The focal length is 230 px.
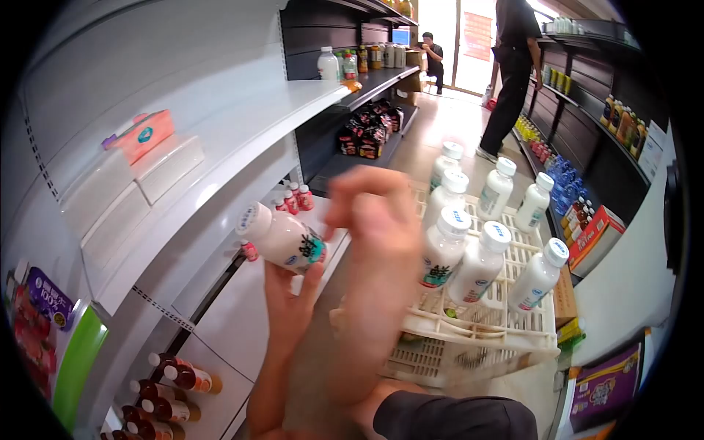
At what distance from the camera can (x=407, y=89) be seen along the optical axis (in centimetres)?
203.9

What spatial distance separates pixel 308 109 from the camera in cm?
49.1

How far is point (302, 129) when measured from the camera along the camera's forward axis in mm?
1214

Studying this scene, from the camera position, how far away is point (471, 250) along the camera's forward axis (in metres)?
0.248

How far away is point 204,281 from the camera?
82.0 centimetres

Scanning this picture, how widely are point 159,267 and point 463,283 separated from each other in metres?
0.725

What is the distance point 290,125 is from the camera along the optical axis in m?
0.444

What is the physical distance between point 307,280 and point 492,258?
231mm

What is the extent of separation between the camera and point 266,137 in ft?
1.314

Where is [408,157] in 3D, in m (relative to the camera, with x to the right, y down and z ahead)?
(1.053, -0.903, 3.190)

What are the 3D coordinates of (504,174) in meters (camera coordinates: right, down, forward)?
(0.306, -0.080, 0.328)

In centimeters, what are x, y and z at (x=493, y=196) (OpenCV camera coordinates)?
(28.7, -3.9, 34.4)

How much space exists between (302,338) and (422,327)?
6.27 inches

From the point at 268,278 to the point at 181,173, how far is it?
0.238 metres

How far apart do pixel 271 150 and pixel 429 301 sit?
31.20 inches

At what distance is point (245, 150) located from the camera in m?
0.367

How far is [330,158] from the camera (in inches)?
55.37
